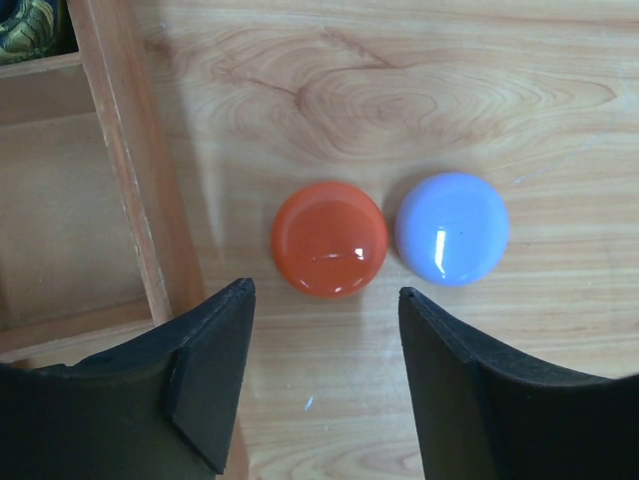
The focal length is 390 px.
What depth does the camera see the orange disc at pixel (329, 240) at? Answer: 15.7 cm
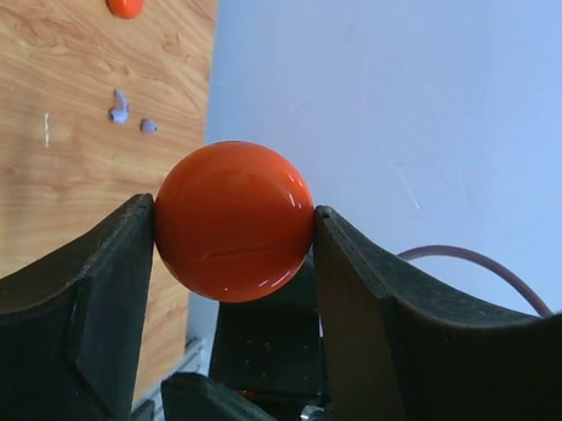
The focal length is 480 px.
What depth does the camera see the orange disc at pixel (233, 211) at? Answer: 13.4 cm
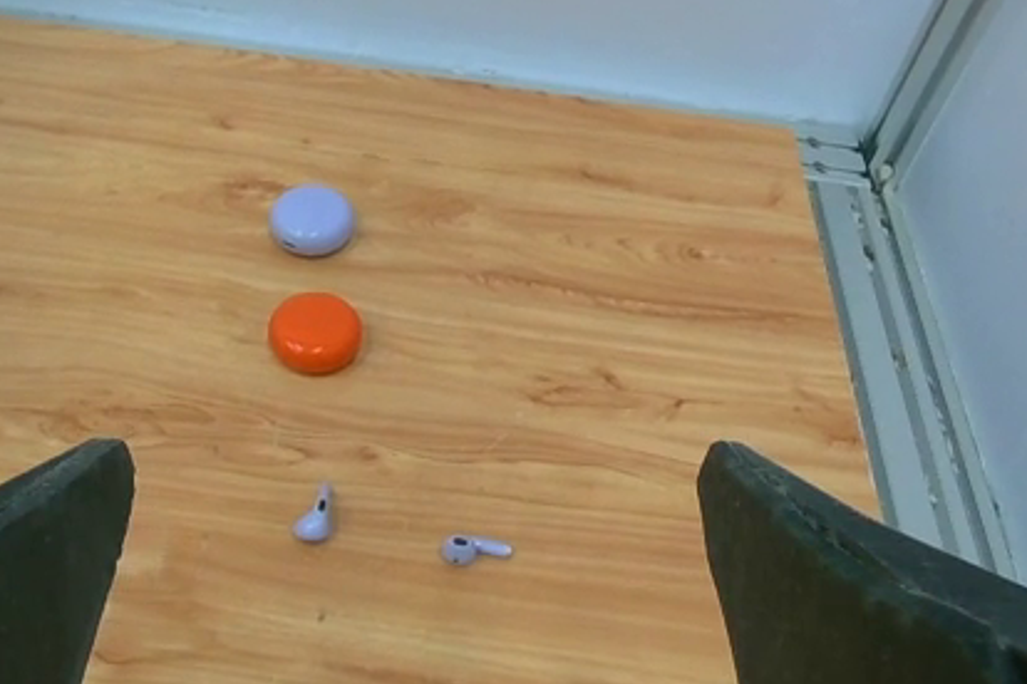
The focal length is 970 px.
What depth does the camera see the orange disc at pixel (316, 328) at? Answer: 50.7 cm
